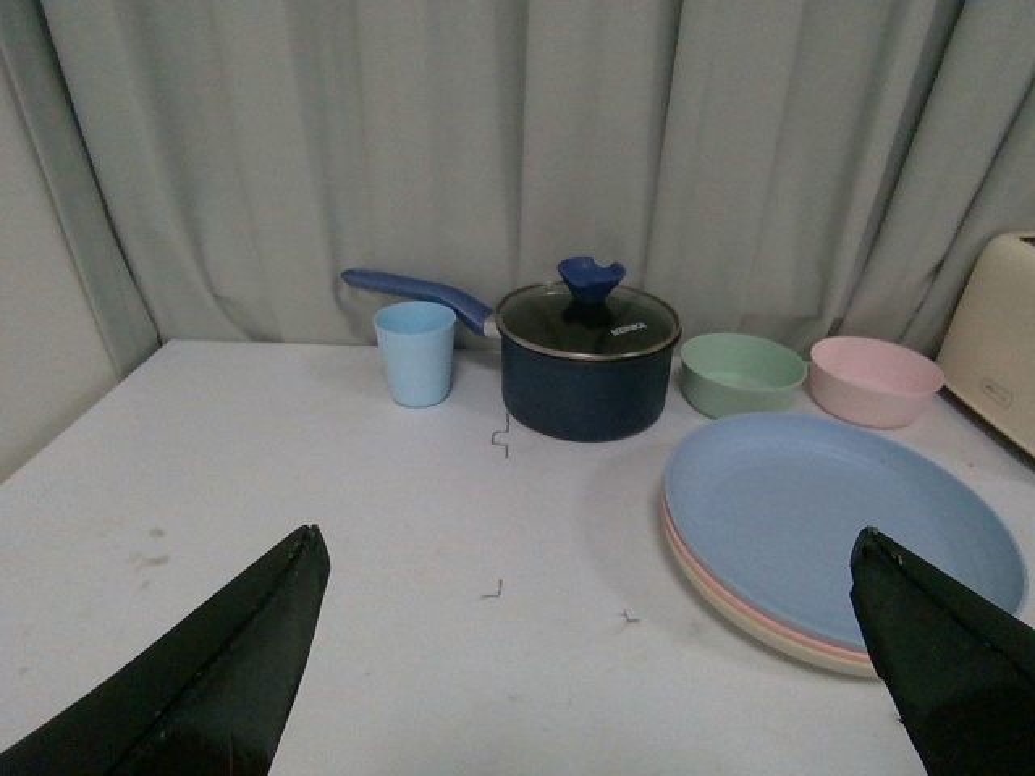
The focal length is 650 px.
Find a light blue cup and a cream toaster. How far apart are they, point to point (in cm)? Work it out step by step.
Light blue cup: at (422, 379), depth ~ 60.7 cm
Cream toaster: at (987, 359), depth ~ 60.5 cm
Difference in the image plane ~ 53.4 cm
Depth difference = 60.7 - 60.5 = 0.2 cm
Straight-line distance = sqrt(difference in the image plane**2 + depth difference**2) = sqrt(53.4**2 + 0.2**2) = 53.4 cm
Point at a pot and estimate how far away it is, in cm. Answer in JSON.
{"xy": [591, 322], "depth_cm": 57.4}
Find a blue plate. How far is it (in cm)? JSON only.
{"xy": [770, 492], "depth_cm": 49.8}
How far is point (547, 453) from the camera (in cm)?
56.6
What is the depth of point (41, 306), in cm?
56.3
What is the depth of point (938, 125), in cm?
56.4
